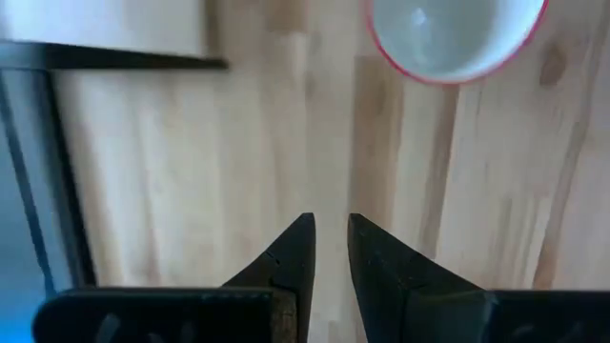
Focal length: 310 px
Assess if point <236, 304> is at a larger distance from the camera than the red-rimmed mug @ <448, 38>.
Nope
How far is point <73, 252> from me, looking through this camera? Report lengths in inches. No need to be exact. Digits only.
15
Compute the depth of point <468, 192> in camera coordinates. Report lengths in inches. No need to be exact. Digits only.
11
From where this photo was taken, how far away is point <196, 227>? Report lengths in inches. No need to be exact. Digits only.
14
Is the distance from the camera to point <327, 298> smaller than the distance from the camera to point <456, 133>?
Nope
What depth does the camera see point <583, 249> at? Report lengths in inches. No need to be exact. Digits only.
11
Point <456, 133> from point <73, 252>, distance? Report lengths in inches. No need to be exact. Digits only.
18
